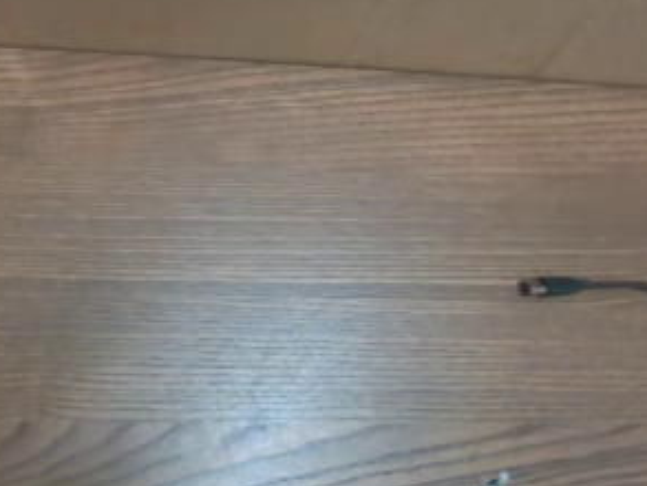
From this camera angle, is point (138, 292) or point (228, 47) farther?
point (228, 47)

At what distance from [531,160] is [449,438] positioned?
0.215 meters

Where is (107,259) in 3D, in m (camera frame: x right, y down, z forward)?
(-0.142, 0.011, 0.454)

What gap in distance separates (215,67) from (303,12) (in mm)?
78

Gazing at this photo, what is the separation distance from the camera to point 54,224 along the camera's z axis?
0.452m

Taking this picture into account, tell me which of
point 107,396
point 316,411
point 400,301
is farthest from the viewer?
point 400,301

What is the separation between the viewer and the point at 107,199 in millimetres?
467

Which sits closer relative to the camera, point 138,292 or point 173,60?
point 138,292

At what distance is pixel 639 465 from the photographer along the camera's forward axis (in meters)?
0.507

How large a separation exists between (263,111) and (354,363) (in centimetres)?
18.8

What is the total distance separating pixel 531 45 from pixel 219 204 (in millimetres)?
247

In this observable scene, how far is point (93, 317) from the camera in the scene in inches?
17.37

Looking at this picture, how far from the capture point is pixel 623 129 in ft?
1.928

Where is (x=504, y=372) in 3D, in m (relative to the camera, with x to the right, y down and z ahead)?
(0.119, 0.088, 0.502)

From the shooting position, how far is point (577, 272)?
1.768ft

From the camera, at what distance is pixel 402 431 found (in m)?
0.471

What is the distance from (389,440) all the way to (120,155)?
26.0 cm

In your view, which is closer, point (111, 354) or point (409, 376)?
point (111, 354)

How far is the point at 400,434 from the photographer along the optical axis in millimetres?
470

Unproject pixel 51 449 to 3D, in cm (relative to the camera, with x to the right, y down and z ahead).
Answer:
(-16.4, 12.5, 41.1)

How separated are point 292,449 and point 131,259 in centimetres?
16.0

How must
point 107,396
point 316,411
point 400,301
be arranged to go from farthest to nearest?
point 400,301
point 316,411
point 107,396

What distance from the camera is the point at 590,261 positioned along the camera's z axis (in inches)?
21.45
